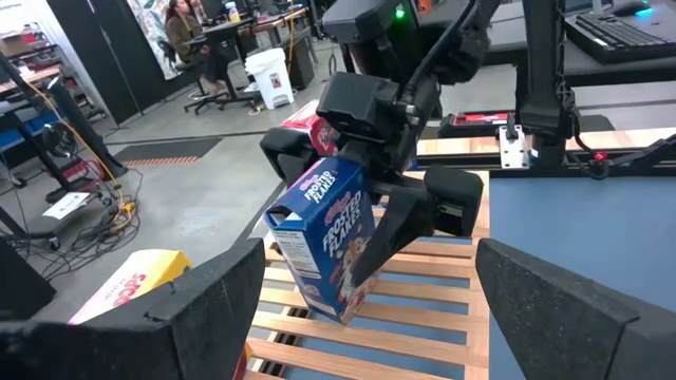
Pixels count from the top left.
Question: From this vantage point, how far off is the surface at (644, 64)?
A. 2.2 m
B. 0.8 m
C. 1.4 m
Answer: B

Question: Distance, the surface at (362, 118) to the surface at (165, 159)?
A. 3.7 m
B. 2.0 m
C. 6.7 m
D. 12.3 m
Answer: A

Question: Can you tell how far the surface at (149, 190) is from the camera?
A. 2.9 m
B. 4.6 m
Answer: A

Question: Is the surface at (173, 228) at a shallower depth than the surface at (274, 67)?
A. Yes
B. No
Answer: A

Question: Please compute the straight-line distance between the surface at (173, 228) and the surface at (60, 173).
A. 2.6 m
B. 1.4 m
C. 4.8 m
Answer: B

